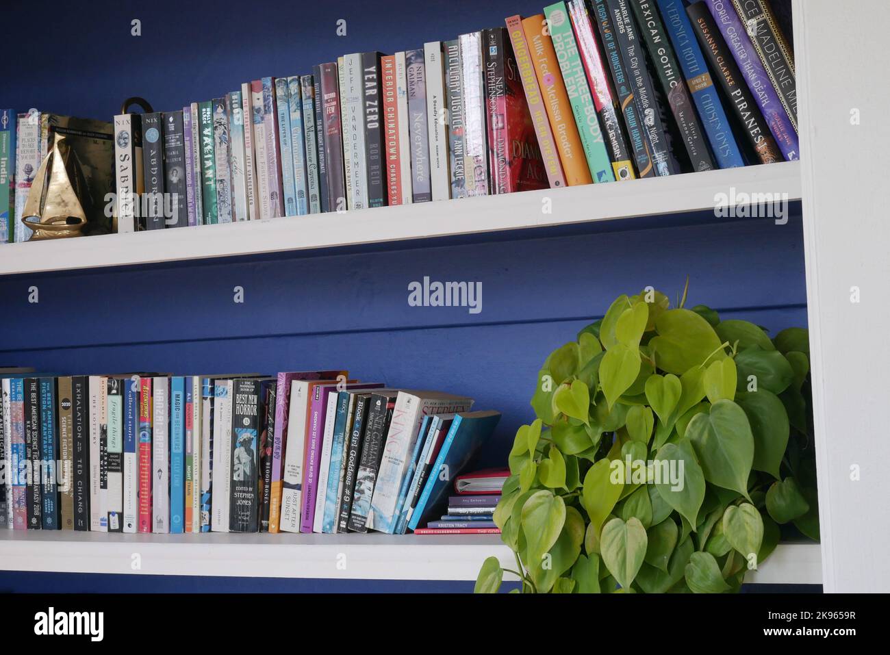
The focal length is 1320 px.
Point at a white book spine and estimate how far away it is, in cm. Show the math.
Position in the image: (438, 121)
Endpoints: (433, 41), (441, 199)
Size in the image = sqrt((441 - 433)^2 + (199 - 41)^2) = 158 px
Physical size: about 20.1 cm
Distance = focal length * physical size / size in the image = 1320 * 20.1 / 158 = 167.9 cm
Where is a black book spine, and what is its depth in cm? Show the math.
Position in the image: (374, 129)
Endpoints: (370, 53), (377, 206)
Size in the image = sqrt((377 - 370)^2 + (206 - 53)^2) = 153 px
Physical size: about 19.7 cm
Distance = focal length * physical size / size in the image = 1320 * 19.7 / 153 = 170.0 cm
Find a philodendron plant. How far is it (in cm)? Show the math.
Position in the image: (660, 454)
Endpoints: (476, 587), (807, 347)
Size in the image = sqrt((807 - 476)^2 + (587 - 347)^2) = 409 px
Physical size: about 44.5 cm
Distance = focal length * physical size / size in the image = 1320 * 44.5 / 409 = 143.6 cm
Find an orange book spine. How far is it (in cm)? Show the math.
Position in the image: (556, 100)
Endpoints: (531, 17), (579, 183)
Size in the image = sqrt((579 - 531)^2 + (183 - 17)^2) = 173 px
Physical size: about 21.0 cm
Distance = focal length * physical size / size in the image = 1320 * 21.0 / 173 = 160.2 cm
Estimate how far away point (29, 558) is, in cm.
175.4
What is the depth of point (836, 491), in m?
1.362
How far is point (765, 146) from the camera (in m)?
1.530
